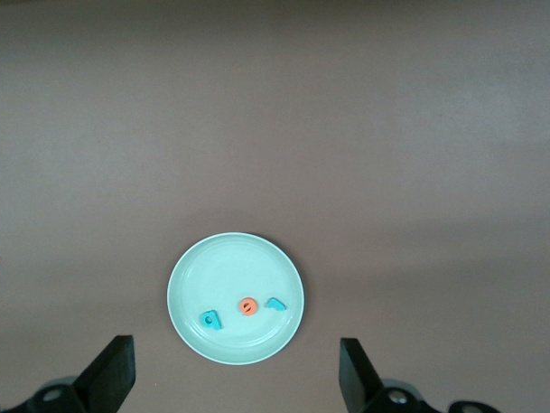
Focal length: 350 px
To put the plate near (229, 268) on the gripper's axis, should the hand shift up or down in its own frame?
down
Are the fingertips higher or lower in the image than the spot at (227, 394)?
Higher.
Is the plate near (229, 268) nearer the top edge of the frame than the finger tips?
Yes.
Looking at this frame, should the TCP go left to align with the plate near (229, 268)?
Yes.
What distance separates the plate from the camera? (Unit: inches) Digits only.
20.4
